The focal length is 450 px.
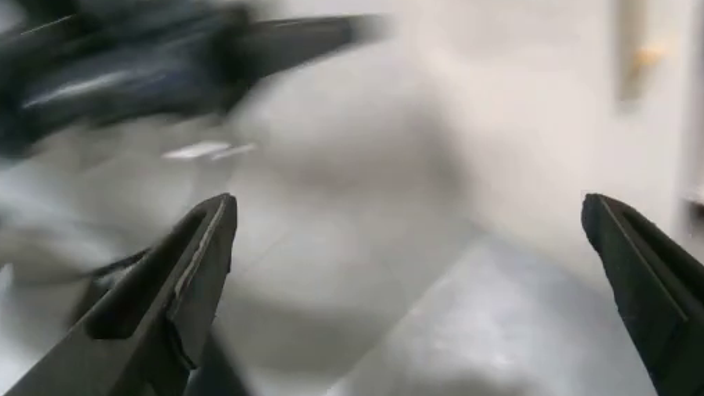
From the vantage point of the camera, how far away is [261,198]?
71.0 cm

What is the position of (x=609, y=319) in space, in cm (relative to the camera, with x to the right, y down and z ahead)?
(47.2, 22.2, 79.2)

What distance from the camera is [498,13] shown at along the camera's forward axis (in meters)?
0.434

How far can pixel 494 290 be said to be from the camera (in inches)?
37.58

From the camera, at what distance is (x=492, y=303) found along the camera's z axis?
3.085ft

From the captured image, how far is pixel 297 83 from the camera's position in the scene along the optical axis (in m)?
0.621

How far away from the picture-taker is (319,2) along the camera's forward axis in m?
0.585

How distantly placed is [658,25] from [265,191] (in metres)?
0.540

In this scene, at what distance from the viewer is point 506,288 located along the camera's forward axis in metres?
0.940

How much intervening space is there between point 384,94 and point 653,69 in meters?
0.391

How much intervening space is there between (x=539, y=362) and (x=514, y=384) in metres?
0.063

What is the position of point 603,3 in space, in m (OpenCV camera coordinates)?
(0.191, -0.148, 0.336)

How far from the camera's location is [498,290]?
0.950 metres

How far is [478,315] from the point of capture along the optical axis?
0.946 metres

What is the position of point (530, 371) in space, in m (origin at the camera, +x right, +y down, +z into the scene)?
(0.335, 0.327, 0.817)
